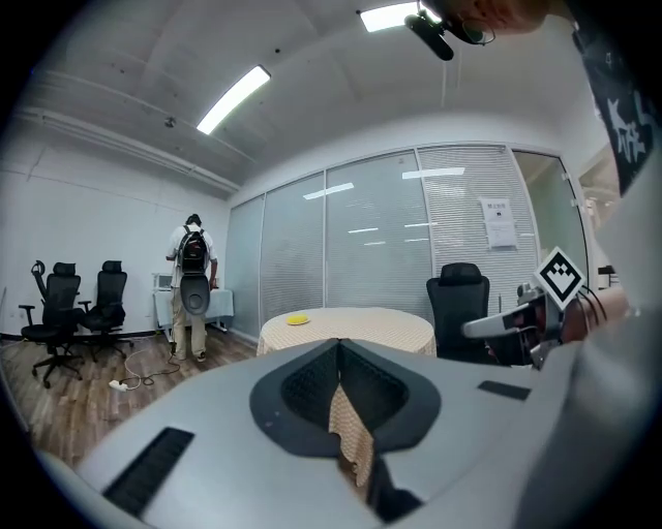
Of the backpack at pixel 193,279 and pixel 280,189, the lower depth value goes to the backpack at pixel 193,279.
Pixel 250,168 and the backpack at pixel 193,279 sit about 2.40 meters from each other.
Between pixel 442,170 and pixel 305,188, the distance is 1.62 meters.
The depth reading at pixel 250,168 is 2.58 meters.
